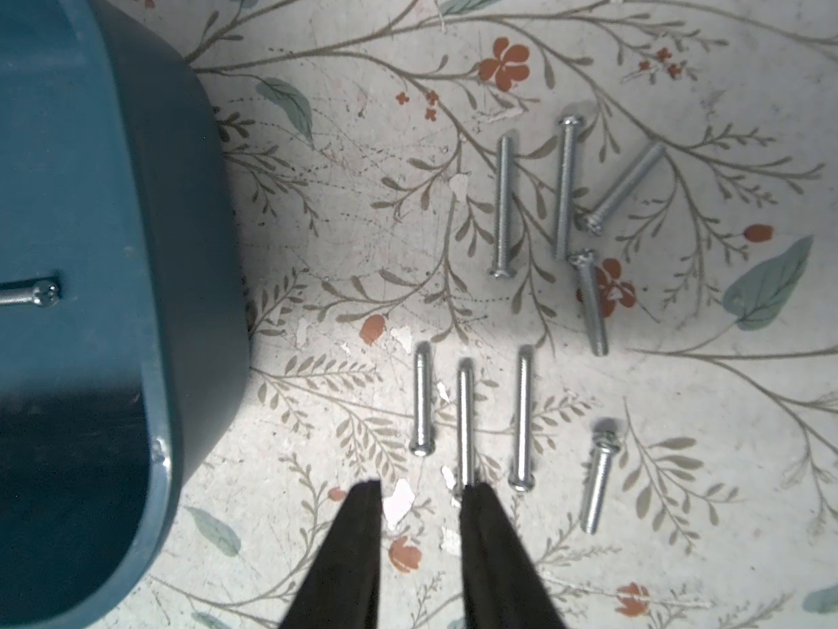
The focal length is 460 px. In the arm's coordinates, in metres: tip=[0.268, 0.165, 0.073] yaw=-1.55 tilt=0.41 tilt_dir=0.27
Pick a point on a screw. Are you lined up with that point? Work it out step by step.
Screw: at (591, 222)
Spot straight below the gripper: (451, 388)
Offset right in the picture ~ 0.045 m
Offset up in the picture ~ 0.055 m
Picture right, in the arm's axes = (cos(yaw), sin(yaw)) = (cos(-1.55), sin(-1.55)) = (0.021, -1.000)
Picture up, in the arm's axes = (-sin(yaw), cos(yaw)) = (1.000, 0.021)
Move = offset right * picture right + offset up * picture up = 0.045 * (0.021, -1.000) + 0.055 * (1.000, 0.021) = (0.056, -0.044) m
Goal = tip + move = (0.268, 0.165) + (0.056, -0.044) = (0.324, 0.121) m
Length of the move = sqrt(0.056**2 + (-0.044)**2) = 0.071 m
Lined up (within 0.02 m)? 0.071 >= 0.02, so no
